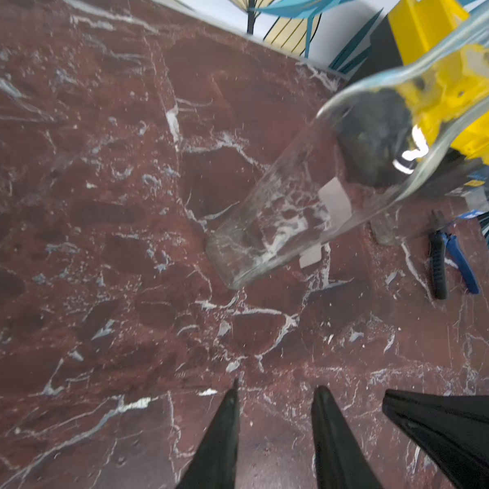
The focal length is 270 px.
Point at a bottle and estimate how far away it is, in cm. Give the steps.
Pixel: (373, 143)
Endpoints: (389, 70), (443, 157)
Apparent size = sqrt((443 - 389)^2 + (157 - 70)^2) = 102 px
Actual size: about 4.0 cm
Distance = focal length * actual size / apparent size = 270 * 4.0 / 102 = 10.6 cm
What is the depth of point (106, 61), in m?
0.270
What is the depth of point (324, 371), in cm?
29.3
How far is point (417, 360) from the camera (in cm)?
37.4
